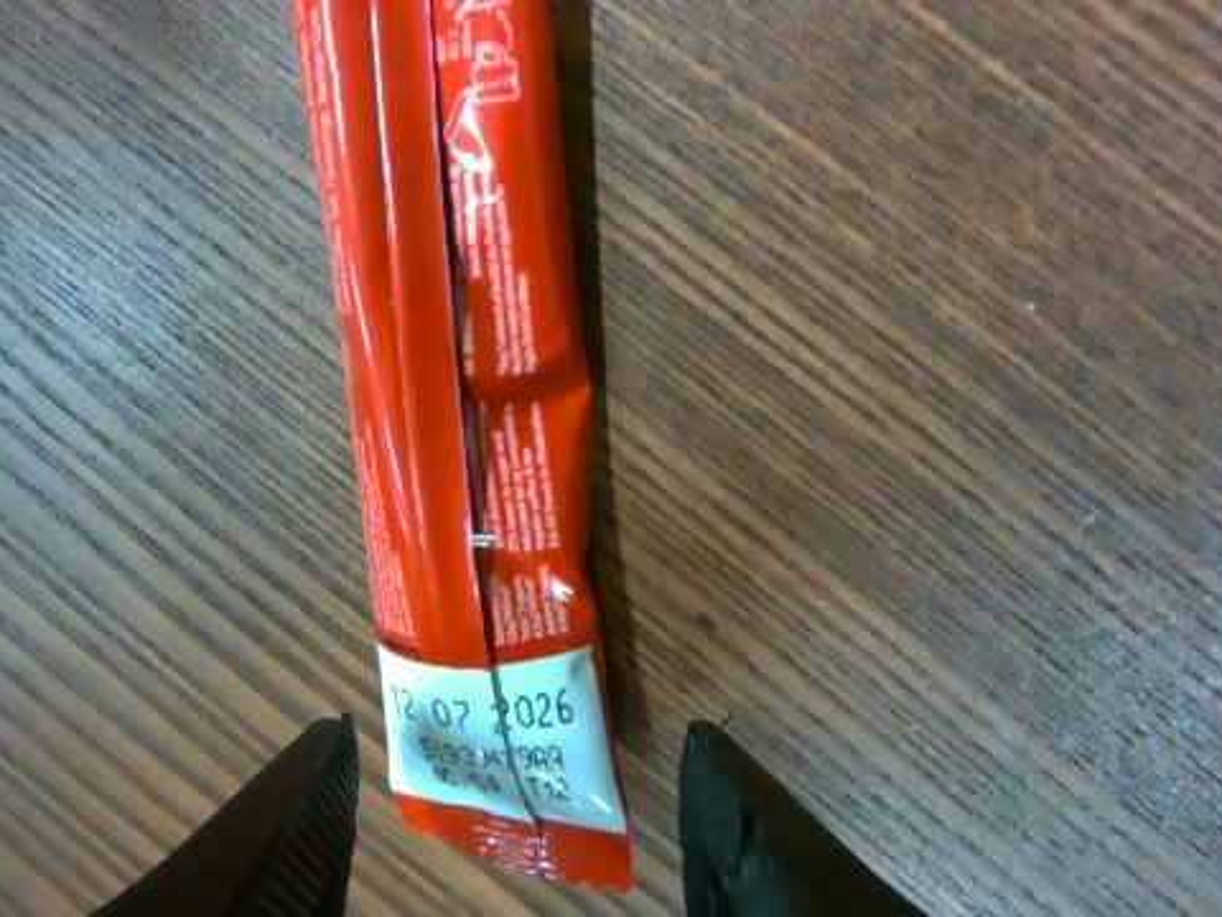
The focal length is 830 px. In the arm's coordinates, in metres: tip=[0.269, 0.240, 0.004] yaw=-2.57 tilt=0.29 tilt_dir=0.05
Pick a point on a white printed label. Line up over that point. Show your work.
White printed label: pixel (500, 739)
Spot straight below the gripper: (519, 748)
Gap right in the picture ≈ -0.002 m
Gap up in the picture ≈ 0.001 m
Picture right, in the arm's axes = (cos(yaw), sin(yaw)) = (cos(-2.57), sin(-2.57)) = (-0.841, -0.541)
Picture up, in the arm's axes = (-sin(yaw), cos(yaw)) = (0.541, -0.841)
Move = gap right × picture right + gap up × picture up = -0.002 × (-0.841, -0.541) + 0.001 × (0.541, -0.841) = (0.002, 0.000) m
Target = tip + move = (0.269, 0.240) + (0.002, 0.000) = (0.271, 0.240) m
Length of the move = √(0.002² + 0.000²) = 0.002 m
Lined up already (within 0.02 m)? 0.002 < 0.02, so yes
